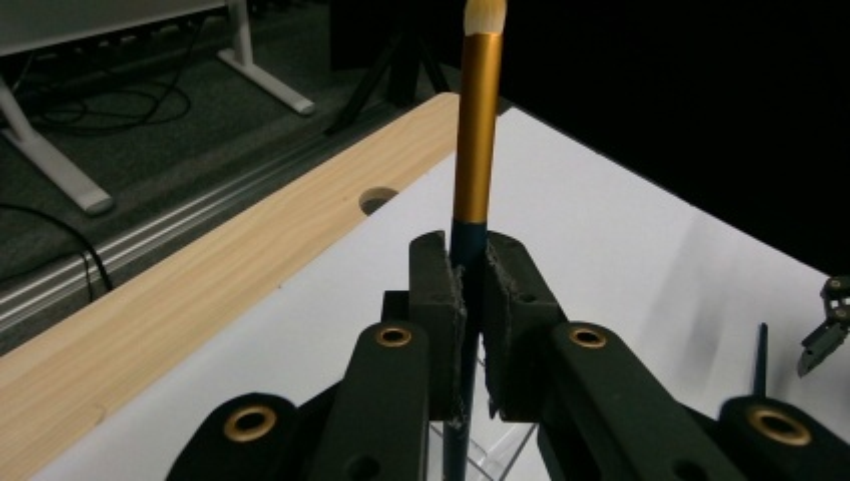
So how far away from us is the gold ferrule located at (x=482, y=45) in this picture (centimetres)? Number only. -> 8.6
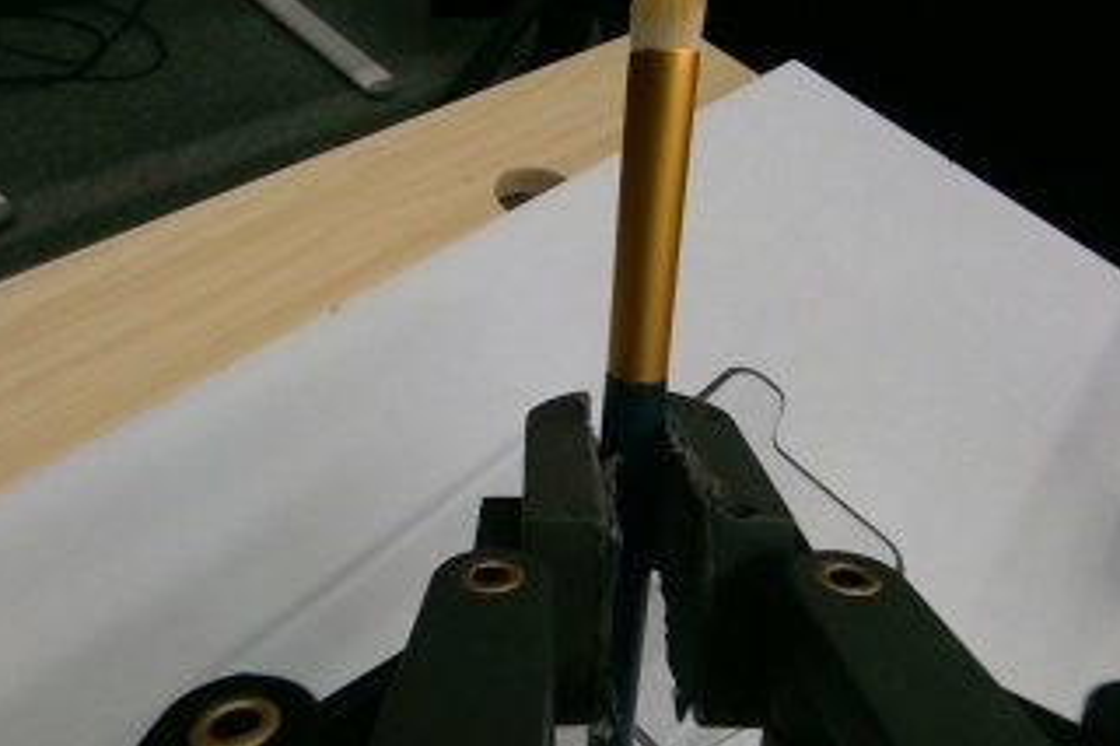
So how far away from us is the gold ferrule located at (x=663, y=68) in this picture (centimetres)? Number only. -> 8.5
